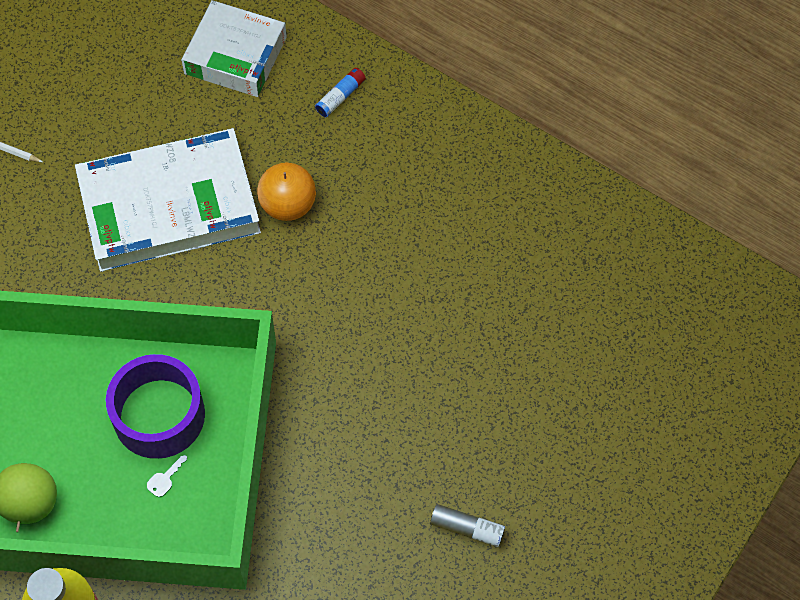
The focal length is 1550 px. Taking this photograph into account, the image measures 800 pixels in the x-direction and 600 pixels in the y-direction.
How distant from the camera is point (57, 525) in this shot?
59.13 inches

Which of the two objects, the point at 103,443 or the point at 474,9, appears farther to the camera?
the point at 474,9

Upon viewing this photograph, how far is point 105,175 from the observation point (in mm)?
1645

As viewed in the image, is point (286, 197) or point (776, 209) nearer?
point (286, 197)

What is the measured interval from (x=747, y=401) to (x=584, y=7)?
1.341m

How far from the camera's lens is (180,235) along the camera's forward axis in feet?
5.298

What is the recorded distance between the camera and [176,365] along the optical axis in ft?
5.003

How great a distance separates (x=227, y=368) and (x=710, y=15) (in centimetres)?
149.9

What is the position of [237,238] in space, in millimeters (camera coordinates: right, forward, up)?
(-172, 1644, 65)

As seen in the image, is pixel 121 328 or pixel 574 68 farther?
pixel 574 68

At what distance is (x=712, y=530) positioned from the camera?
4.959 feet

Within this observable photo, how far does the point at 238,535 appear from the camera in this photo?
4.677 feet

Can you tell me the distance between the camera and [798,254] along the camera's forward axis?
254.7 cm

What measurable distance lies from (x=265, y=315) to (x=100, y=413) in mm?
197

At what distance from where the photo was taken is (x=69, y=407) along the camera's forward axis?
155.6cm

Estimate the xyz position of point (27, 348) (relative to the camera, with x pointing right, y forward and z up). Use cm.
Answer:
(-38.1, 158.3, -5.0)

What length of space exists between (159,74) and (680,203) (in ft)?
3.707
